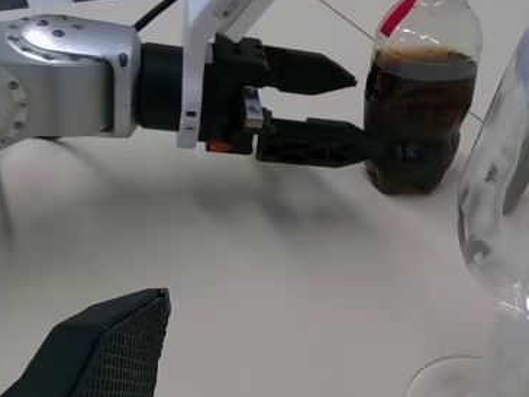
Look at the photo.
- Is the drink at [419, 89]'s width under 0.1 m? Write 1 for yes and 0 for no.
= 1
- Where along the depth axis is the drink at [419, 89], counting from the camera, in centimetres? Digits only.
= 33.4
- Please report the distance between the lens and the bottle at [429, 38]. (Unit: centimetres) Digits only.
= 32.0
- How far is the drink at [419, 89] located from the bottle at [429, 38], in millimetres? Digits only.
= 29
